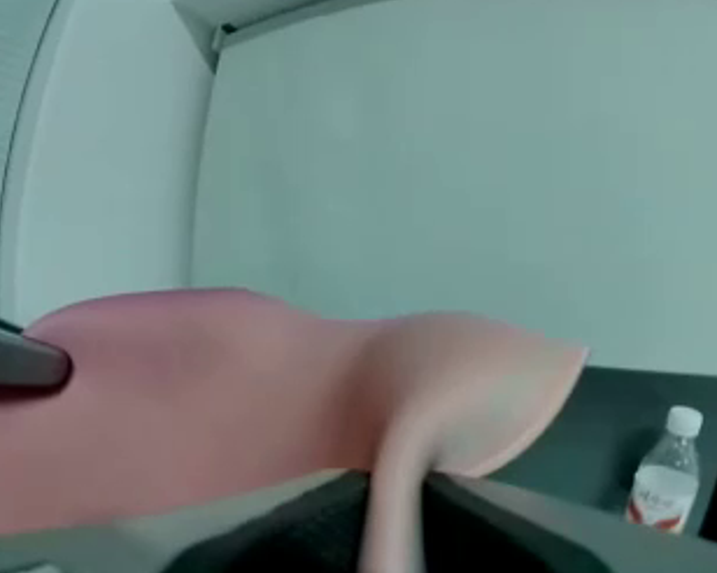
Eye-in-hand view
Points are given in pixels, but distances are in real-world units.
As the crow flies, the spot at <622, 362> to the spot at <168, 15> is 122.7 cm.
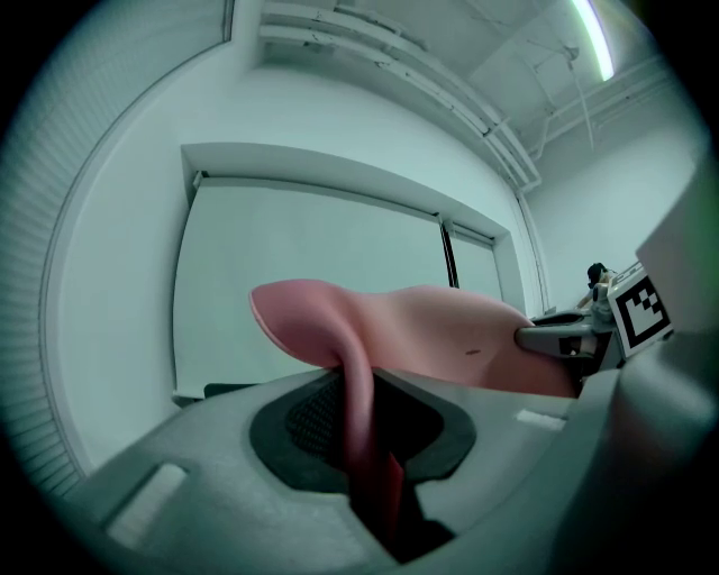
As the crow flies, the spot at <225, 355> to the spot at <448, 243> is 131.8 cm.
